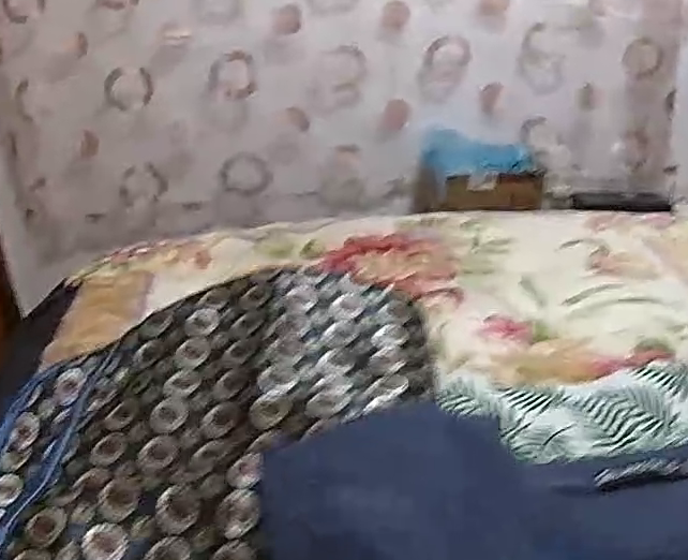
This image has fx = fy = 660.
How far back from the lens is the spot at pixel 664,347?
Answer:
~89.9 cm
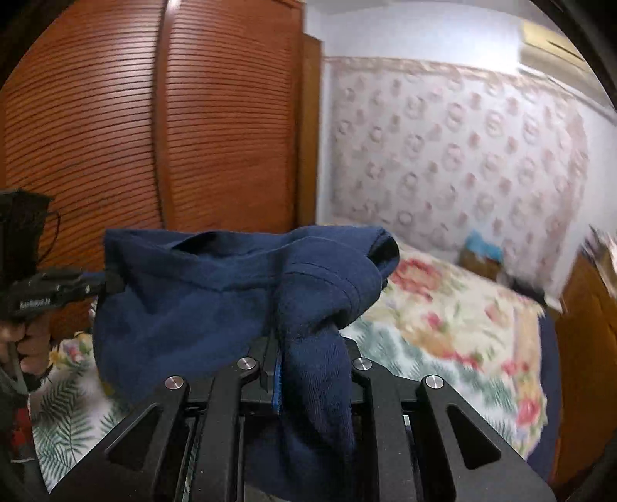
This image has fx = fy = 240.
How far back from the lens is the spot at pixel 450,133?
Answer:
~132.6 cm
